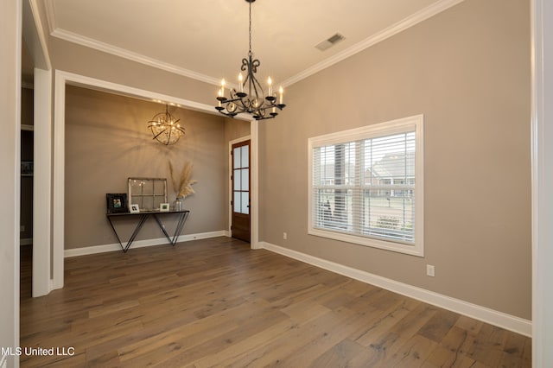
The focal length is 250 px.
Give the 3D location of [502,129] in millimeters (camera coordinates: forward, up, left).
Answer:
(2326, 503, -2071)

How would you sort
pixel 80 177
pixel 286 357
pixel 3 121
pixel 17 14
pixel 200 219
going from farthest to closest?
pixel 200 219
pixel 80 177
pixel 286 357
pixel 17 14
pixel 3 121

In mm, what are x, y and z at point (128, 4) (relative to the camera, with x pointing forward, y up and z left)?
(2738, 1934, 1599)

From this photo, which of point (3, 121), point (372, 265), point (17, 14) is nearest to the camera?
point (3, 121)

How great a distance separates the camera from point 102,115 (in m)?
4.91

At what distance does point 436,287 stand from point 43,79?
5.01 meters

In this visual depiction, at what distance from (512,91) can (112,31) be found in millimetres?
4421

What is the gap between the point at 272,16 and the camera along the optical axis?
2895 mm

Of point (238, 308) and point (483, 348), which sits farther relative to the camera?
point (238, 308)

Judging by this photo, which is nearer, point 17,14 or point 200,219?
point 17,14

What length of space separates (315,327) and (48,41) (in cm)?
446

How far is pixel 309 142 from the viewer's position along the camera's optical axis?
4191 mm

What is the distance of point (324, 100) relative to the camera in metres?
3.97

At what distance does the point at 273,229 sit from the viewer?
4961 millimetres

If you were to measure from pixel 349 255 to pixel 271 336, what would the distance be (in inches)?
71.1

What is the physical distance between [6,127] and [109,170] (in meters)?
4.23

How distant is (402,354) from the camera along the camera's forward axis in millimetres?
1947

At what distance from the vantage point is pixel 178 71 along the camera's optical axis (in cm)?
412

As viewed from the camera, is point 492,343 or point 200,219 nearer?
point 492,343

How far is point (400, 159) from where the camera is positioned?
3.07 m

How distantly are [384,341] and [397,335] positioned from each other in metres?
0.17

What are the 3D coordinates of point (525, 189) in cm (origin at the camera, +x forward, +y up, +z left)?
(220, -5, -216)

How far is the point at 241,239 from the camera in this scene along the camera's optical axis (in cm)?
591
